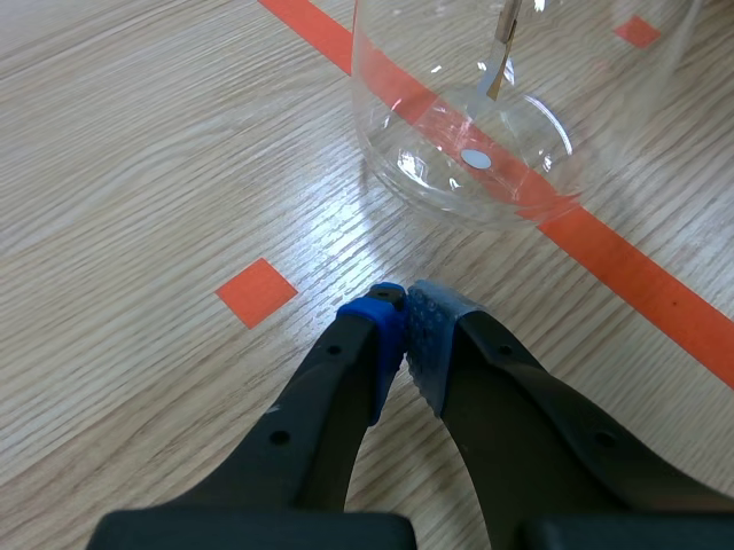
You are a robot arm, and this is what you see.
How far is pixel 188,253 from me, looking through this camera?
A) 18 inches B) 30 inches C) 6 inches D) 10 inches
C
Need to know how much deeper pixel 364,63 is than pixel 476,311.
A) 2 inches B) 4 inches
B
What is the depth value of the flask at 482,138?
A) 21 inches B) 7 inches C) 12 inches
B
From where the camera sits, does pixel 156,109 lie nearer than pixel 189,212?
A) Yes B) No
B
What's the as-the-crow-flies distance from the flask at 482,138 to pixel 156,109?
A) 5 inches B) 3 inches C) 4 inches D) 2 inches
A
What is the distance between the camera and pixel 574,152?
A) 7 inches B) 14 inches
A
